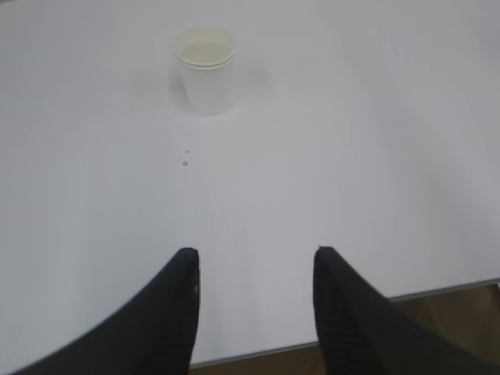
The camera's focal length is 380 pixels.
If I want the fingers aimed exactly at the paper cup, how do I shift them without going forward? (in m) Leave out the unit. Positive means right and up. [-0.059, 0.046]
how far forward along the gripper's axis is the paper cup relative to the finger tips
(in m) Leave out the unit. 0.376
